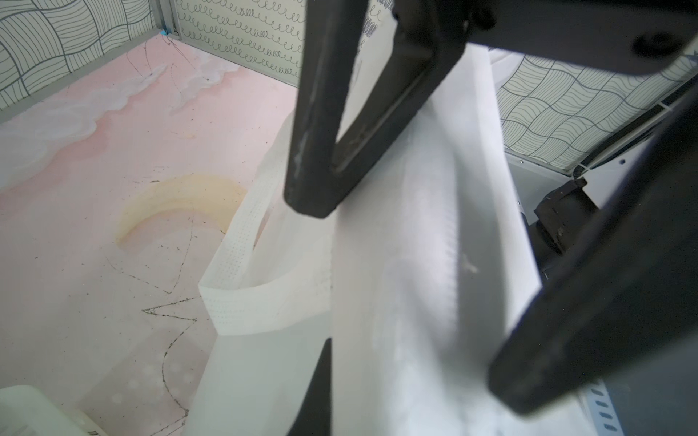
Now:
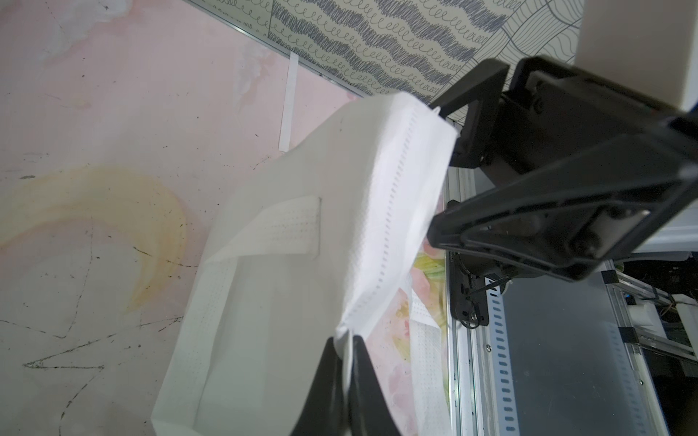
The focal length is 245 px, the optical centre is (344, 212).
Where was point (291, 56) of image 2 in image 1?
hidden
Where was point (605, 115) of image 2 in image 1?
moved
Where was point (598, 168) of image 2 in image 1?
moved
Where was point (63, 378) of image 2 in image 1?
[167, 324]
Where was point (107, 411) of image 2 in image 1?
[197, 357]
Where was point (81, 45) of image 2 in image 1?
[192, 102]
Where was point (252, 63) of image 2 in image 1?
hidden
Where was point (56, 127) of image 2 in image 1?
[174, 150]
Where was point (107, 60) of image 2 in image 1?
[207, 109]
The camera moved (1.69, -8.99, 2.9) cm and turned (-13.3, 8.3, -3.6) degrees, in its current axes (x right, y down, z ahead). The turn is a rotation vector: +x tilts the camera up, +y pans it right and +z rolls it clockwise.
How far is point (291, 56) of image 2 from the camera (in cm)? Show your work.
In image 1: hidden, so can't triangulate
Estimated depth ≈ 43.1 cm
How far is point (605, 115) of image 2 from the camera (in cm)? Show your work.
In image 1: it moved, so can't triangulate
Estimated depth ≈ 10.3 cm
